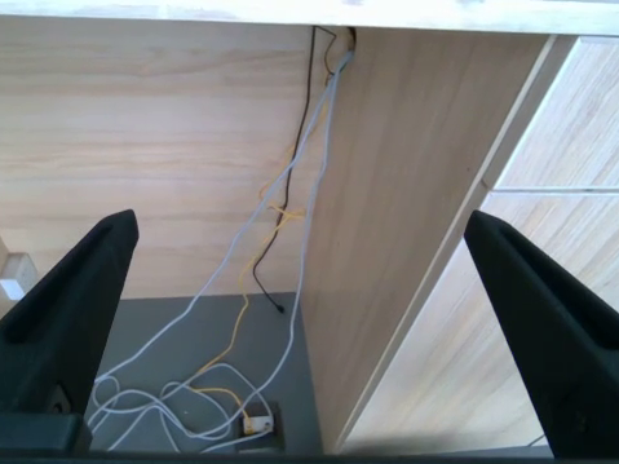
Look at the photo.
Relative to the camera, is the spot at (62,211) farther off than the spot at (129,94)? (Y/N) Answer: Y
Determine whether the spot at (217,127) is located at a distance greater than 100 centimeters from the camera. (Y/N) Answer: N
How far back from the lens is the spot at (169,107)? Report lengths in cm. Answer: approximately 76.5 centimeters
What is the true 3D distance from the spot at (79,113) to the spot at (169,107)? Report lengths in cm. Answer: approximately 16.5 centimeters
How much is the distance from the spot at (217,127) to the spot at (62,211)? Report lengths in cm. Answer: approximately 41.0 centimeters
